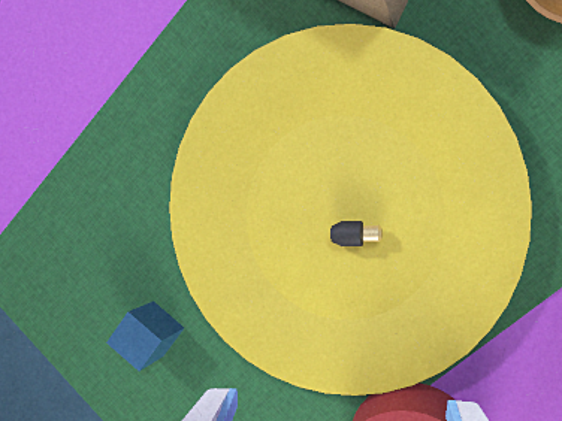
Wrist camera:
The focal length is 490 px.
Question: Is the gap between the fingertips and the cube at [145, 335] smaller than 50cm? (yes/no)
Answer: yes

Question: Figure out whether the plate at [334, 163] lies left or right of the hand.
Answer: left

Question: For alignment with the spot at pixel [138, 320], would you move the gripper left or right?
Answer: left

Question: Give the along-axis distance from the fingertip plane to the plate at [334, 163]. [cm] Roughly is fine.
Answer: roughly 25cm

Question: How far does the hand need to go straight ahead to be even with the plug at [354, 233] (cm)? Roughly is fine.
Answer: roughly 22cm

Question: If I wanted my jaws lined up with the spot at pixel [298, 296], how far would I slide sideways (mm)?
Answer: 41mm left

